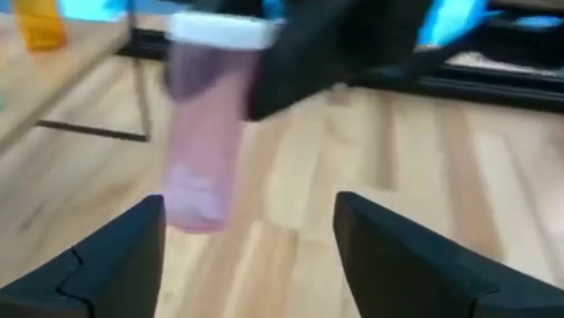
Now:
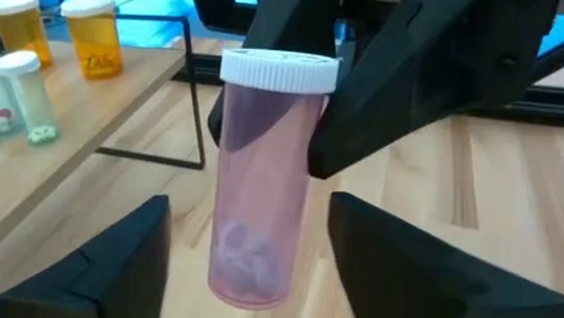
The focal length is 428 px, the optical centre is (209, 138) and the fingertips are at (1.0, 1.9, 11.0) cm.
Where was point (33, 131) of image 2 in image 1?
out of view
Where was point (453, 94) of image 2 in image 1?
[364, 58]
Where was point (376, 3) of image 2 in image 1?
out of view
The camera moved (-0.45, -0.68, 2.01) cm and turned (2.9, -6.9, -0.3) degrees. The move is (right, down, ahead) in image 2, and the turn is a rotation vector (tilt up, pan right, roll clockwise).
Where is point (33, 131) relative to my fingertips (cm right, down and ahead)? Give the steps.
Same point in image 1: out of view, so can't triangulate
Depth by eye ≈ 30.5 cm
Right of the camera = (x - centre x) * depth / focal length = (33 - 209) * 30.5 / 428 = -12.5 cm
Down from the camera = (y - centre y) * depth / focal length = (131 - 138) * 30.5 / 428 = -0.5 cm
Offset = (right, down, depth) - fingertips = (-12.5, -0.5, 30.5) - (1.0, 1.9, 11.0) = (-13.5, -2.4, 19.5) cm
Is that point where the fingertips would close? no
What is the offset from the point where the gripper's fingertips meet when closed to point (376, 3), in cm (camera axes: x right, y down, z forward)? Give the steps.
Same point in image 1: out of view, so can't triangulate
Depth by eye ≈ 15.4 cm
Right of the camera = (x - centre x) * depth / focal length = (376 - 209) * 15.4 / 428 = 6.0 cm
Down from the camera = (y - centre y) * depth / focal length = (3 - 138) * 15.4 / 428 = -4.9 cm
Offset = (right, down, depth) - fingertips = (6.0, -4.9, 15.4) - (1.0, 1.9, 11.0) = (5.0, -6.8, 4.4) cm
Is that point where the fingertips would close? no
